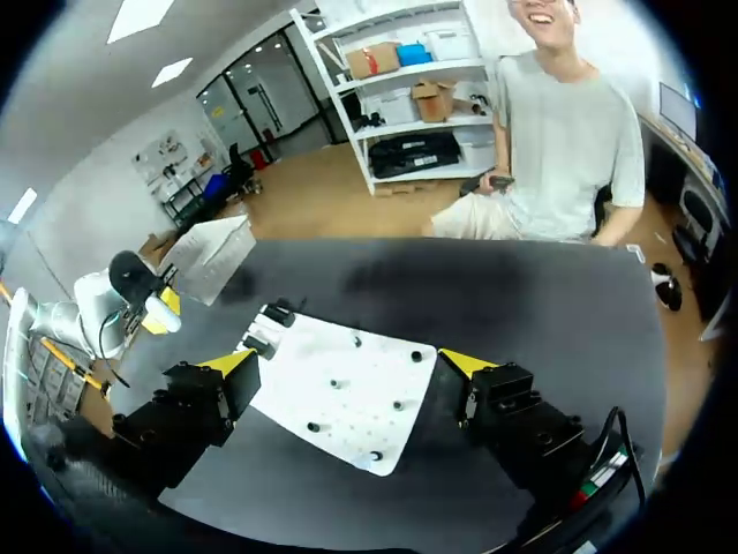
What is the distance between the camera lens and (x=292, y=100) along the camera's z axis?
10.541 feet

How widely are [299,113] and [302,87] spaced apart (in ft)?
1.603

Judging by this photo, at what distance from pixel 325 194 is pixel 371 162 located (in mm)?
688

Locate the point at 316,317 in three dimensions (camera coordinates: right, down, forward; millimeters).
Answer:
(-60, 75, 367)

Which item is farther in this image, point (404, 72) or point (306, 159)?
point (306, 159)

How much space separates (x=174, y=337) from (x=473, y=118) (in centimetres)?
188.3

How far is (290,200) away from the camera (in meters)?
2.633

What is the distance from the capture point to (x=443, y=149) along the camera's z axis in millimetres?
1667

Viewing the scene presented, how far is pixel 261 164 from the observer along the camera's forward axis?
4.042 meters

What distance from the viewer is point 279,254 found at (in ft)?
1.726

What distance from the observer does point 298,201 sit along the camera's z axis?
2.547m

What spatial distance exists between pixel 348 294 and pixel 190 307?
17.14 inches

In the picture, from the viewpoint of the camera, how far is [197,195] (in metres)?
3.368

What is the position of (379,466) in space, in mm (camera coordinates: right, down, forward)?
(25, 203, 189)

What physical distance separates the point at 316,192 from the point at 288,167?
4.946ft

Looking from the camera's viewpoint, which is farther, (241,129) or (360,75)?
(241,129)

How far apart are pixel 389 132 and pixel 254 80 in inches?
126.98

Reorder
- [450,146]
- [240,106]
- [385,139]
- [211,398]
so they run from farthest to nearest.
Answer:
1. [240,106]
2. [385,139]
3. [450,146]
4. [211,398]

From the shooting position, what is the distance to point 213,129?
353.5 centimetres

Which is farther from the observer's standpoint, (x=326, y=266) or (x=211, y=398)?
(x=326, y=266)

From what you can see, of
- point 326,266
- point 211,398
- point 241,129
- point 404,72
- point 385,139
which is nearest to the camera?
point 211,398

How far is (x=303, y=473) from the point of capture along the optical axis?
0.668 ft

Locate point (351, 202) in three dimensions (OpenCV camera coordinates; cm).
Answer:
(-4.3, -59.6, 213.1)
